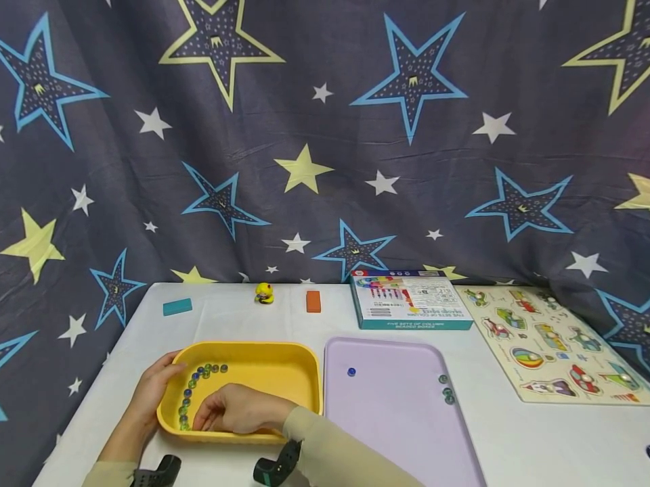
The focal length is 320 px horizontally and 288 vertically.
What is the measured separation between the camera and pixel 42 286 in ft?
1.305

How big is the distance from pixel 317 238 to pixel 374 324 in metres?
0.228

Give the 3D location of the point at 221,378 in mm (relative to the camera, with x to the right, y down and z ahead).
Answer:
(-183, 267, 549)

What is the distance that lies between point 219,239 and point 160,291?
7.96 inches

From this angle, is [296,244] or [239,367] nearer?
[239,367]

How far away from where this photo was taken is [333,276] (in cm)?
77.4

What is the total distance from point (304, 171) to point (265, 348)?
371 mm

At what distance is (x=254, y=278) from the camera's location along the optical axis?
2.483 feet

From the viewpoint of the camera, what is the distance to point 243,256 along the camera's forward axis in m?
0.708

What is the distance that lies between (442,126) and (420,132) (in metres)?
0.046

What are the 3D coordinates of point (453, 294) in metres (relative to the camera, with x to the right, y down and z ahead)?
(0.273, 0.123, 0.720)

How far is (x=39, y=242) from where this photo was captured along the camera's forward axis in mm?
389

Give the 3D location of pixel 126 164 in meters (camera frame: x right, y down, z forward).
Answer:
(-0.373, -0.166, 0.559)

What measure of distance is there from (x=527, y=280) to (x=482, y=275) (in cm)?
9.6

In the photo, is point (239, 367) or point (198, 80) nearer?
point (198, 80)

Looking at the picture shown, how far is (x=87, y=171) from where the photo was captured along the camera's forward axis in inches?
20.35

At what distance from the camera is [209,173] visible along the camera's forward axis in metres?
0.570

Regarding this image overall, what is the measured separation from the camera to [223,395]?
44.1 centimetres

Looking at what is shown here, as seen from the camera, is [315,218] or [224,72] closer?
[224,72]

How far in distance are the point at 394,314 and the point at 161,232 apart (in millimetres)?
530

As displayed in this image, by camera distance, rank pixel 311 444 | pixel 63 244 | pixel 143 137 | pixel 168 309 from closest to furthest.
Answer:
1. pixel 311 444
2. pixel 63 244
3. pixel 143 137
4. pixel 168 309

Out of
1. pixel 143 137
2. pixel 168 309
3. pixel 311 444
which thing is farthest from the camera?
pixel 168 309

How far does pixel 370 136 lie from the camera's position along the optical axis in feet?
1.768
